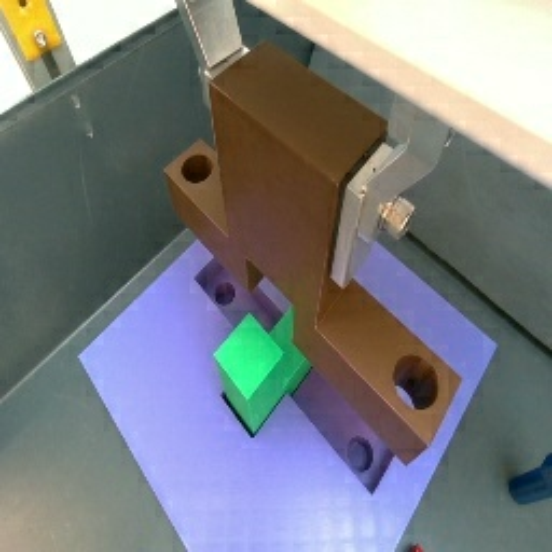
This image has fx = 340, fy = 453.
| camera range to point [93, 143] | 0.29 m |
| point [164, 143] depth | 0.33 m |
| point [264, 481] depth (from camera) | 0.22 m |
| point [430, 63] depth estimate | 0.06 m |
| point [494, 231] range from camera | 0.32 m |
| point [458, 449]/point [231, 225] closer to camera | Point [231, 225] |
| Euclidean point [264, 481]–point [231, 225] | 0.13 m |
